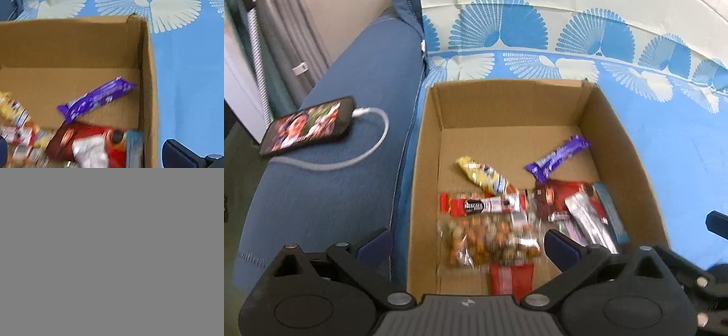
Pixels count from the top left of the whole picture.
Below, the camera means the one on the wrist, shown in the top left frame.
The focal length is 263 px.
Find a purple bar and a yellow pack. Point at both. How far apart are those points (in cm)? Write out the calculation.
Purple bar: pixel (97, 101), depth ≈ 38.6 cm
Yellow pack: pixel (10, 105), depth ≈ 38.9 cm
Offset in the image plane ≈ 13.3 cm
Depth offset = 38.9 - 38.6 = 0.3 cm
Straight-line distance = √(offset in the image plane² + depth offset²) = √(13.3² + 0.3²) = 13.3 cm
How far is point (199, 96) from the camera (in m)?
0.412
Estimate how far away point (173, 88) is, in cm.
43.5
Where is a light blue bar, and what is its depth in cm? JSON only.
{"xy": [132, 166], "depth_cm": 30.0}
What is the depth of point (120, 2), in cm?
64.3
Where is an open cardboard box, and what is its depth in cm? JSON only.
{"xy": [59, 44], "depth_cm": 43.8}
